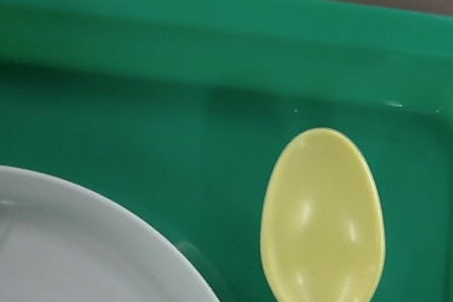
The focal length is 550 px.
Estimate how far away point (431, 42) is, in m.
0.171
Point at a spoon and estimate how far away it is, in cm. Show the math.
Location: (324, 236)
Edges: (270, 287), (377, 287)
Span in pixels = 377 - 270 = 107 px
Physical span ≈ 3.1 cm
Distance = focal length × physical span / span in pixels = 550 × 3.1 / 107 = 15.9 cm
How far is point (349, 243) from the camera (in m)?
0.158
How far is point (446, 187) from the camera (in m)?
0.195
